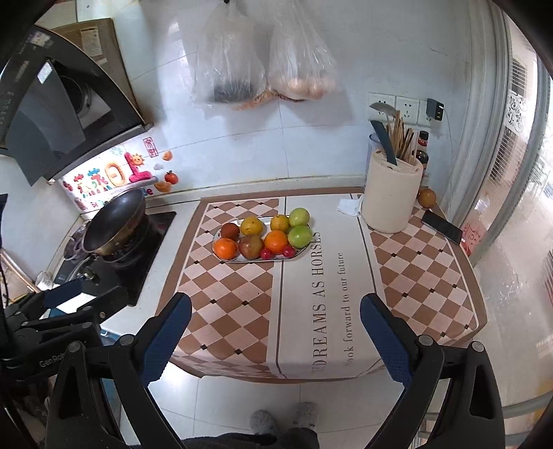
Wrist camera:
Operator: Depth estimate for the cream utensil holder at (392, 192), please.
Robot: Maybe 460 millimeters.
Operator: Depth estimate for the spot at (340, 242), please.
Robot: Maybe 562 millimeters.
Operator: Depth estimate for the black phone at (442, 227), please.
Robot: Maybe 522 millimeters.
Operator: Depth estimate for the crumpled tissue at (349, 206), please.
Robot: Maybe 639 millimeters.
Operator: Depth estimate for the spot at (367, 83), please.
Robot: Maybe 448 millimeters.
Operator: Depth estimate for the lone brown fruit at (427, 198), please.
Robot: Maybe 570 millimeters.
